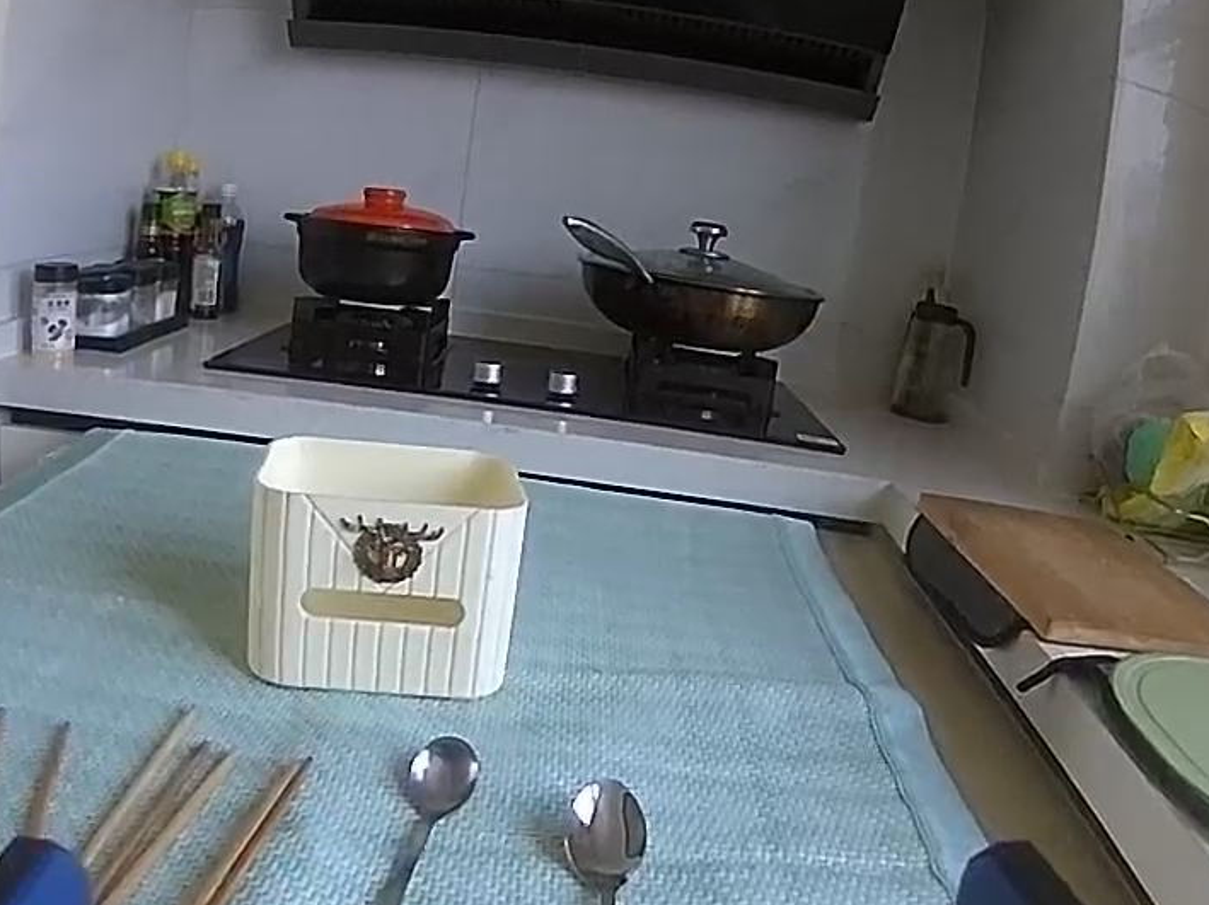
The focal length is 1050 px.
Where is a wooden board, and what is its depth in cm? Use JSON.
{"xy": [1080, 575], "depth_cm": 76.4}
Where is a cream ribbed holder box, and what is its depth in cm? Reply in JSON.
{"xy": [387, 580], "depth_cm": 60.7}
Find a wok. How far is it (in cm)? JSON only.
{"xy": [696, 302], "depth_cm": 120.0}
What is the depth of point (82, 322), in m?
1.19
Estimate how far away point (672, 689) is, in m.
0.68
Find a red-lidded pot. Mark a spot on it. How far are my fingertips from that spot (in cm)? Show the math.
Where the fingertips would meet: pixel (527, 822), depth ≈ 12.9 cm
Red-lidded pot: pixel (377, 251), depth ≈ 126.8 cm
Ahead = object depth - fingertip depth = 126.8 - 12.9 = 113.9 cm
Right of the fingertips ≈ -17.8 cm
Down from the fingertips ≈ -38.9 cm
Total distance = sqrt(ahead^2 + right^2 + down^2) = sqrt(113.9^2 + (-17.8)^2 + (-38.9)^2) = 121.7 cm
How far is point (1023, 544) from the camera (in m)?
0.83
